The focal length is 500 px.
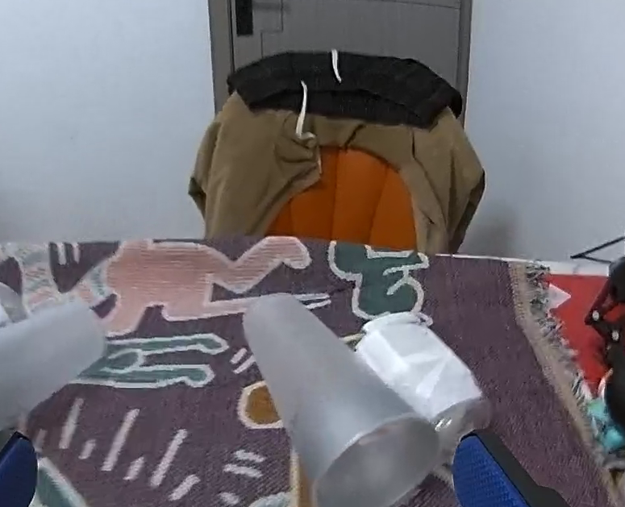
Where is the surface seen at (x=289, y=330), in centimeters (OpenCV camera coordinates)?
(-1.6, 5.6, 36.1)

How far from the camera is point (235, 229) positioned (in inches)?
42.51

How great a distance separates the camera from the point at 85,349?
0.38m

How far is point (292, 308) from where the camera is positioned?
0.39 meters

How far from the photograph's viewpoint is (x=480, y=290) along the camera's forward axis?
49.7 cm

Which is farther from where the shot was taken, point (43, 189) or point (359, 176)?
point (43, 189)

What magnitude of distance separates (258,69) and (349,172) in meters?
0.30

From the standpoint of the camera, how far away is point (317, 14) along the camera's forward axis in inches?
60.54

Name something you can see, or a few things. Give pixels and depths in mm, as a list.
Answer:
- white cup (421, 373): 320 mm
- tall cup (335, 423): 264 mm

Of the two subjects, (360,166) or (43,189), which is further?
(43,189)

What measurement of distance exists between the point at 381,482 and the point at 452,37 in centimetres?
166.7

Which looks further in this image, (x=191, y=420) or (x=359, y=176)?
(x=359, y=176)

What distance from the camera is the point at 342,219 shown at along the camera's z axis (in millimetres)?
1123

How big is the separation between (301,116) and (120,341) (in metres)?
0.71

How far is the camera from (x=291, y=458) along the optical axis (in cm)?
32.8

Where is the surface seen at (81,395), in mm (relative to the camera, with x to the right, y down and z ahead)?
(-187, 116, 364)

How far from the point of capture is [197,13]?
149.8cm

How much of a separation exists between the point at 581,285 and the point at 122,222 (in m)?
1.68
